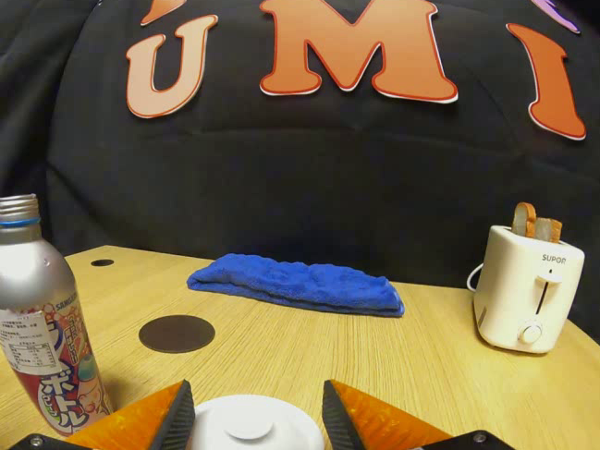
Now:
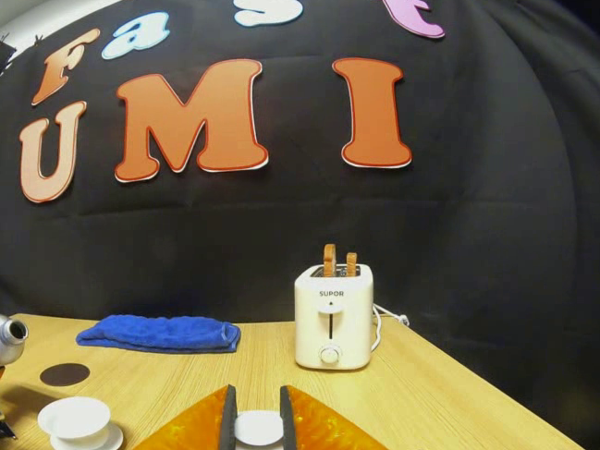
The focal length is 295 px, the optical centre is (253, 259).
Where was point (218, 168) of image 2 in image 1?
[399, 94]
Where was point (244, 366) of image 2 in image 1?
[421, 337]
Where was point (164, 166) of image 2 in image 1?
[327, 83]
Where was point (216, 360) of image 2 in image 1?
[384, 326]
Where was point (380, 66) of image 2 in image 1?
[546, 40]
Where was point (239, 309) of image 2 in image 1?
[397, 265]
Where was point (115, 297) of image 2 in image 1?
[233, 235]
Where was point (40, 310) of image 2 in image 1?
[134, 242]
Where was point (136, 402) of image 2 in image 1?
[302, 378]
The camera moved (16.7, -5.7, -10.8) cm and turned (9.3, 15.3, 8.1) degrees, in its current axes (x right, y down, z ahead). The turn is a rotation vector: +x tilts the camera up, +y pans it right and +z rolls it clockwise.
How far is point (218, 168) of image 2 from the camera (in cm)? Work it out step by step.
In image 1: (399, 94)
Lens distortion: too large to triangulate
Depth by eye ≈ 60.8 cm
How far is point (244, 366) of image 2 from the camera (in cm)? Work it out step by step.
In image 1: (421, 337)
Lens distortion: too large to triangulate
Depth by eye ≈ 47.8 cm
